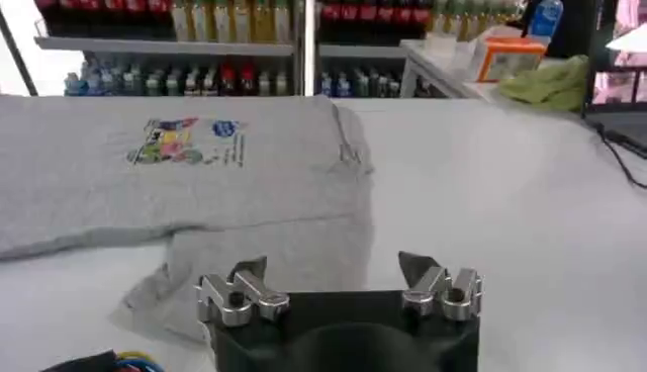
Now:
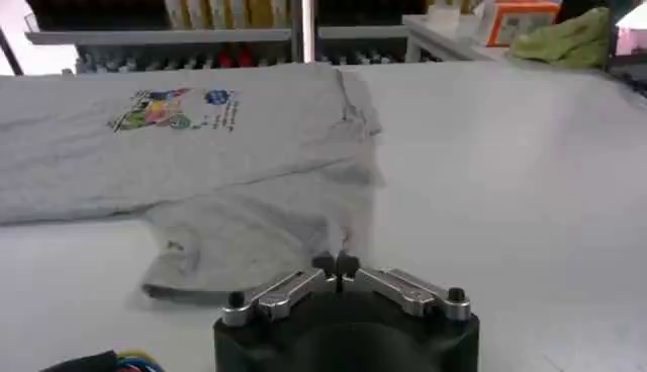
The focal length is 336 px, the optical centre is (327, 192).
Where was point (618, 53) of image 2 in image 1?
[593, 102]
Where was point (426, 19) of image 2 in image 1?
[423, 46]
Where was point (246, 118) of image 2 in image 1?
[252, 155]
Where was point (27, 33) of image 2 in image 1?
[36, 38]
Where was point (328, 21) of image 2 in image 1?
[328, 39]
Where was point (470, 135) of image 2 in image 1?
[454, 183]
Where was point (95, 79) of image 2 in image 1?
[108, 104]
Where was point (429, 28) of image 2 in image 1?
[425, 58]
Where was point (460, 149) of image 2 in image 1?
[443, 196]
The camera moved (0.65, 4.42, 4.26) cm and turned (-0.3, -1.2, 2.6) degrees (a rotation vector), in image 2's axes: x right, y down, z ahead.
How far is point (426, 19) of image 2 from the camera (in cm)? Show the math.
In image 1: (423, 46)
Lens distortion: small
Corrected for the turn = (423, 46) rotated by (0.3, 1.2, -2.6) degrees = (424, 39)
Shift in y = 39 - 19 = 20 px
Pixels from centre = 39 - 192 = -153 px
Depth = (focal length · move down - pixels from centre · move ahead) / shift = (336 · 4.42 - (-153) · 4.26) / 20 = (1485.12 - (-651.78)) / 20 = 2136.9 / 20 = 106.8 cm
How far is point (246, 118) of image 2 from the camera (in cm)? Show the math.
In image 1: (252, 155)
Lens distortion: small
Corrected for the turn = (252, 155) rotated by (0.3, 1.2, -2.6) degrees = (258, 157)
Shift in y = 157 - 118 = 39 px
Pixels from centre = 157 - 192 = -35 px
Depth = (focal length · move down - pixels from centre · move ahead) / shift = (336 · 4.42 - (-35) · 4.26) / 39 = (1485.12 - (-149.1)) / 39 = 1634.22 / 39 = 41.9 cm
